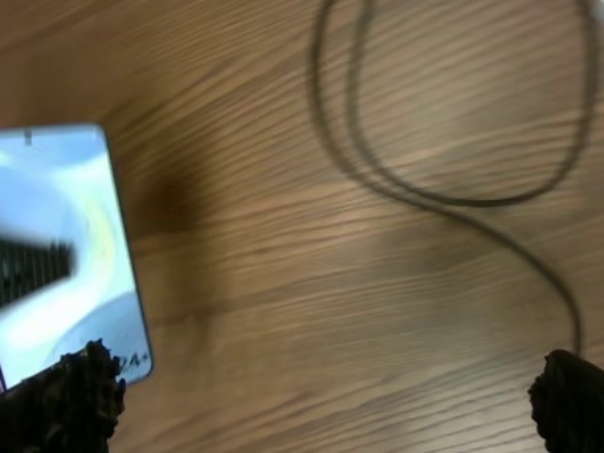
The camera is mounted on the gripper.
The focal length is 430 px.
the phone @ column 28, row 179 depth estimate = 22 centimetres.
the phone @ column 28, row 179 sideways correction = 16 centimetres to the left.
